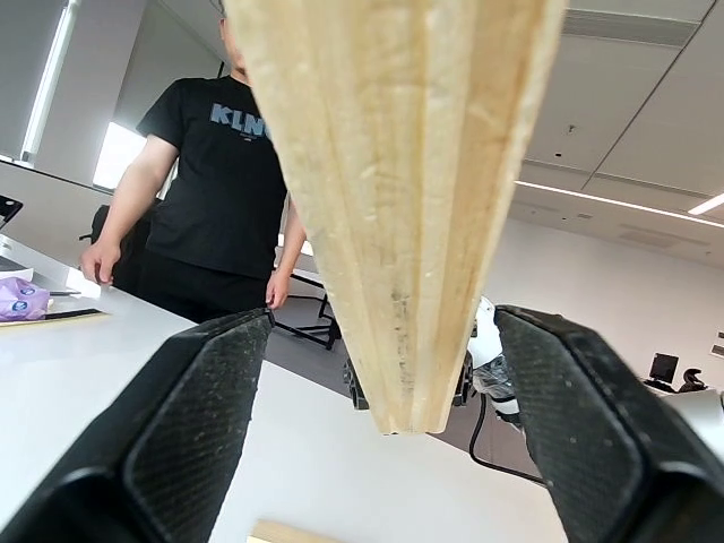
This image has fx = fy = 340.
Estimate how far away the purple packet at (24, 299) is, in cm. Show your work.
Real size ≈ 7.3 cm
Endpoints: (24, 281), (24, 320)
Size in pixels = 320 - 281 = 39 px
Depth = focal length * real size / size in pixels = 340 * 7.3 / 39 = 63.6 cm
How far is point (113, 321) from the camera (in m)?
0.755
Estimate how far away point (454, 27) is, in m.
0.044
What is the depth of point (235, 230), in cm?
103.7
